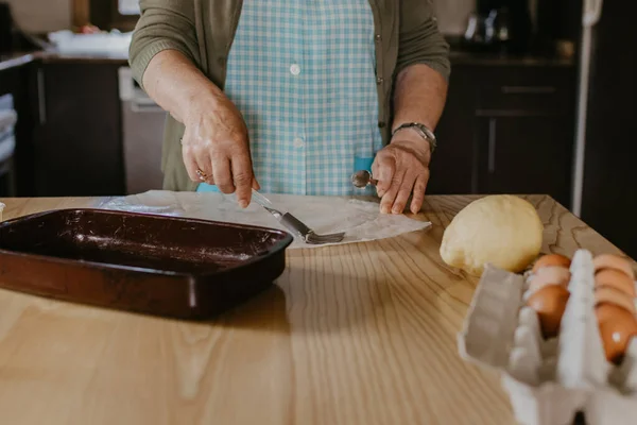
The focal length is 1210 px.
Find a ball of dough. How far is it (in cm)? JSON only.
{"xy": [494, 235], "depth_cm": 125.2}
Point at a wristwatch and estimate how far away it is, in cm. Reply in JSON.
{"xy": [420, 132], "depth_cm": 169.5}
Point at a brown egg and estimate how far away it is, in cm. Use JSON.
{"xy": [549, 307], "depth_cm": 109.2}
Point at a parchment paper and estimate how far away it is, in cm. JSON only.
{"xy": [257, 216], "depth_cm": 150.7}
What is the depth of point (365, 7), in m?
1.795
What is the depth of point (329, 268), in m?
1.311
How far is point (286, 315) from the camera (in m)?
1.180
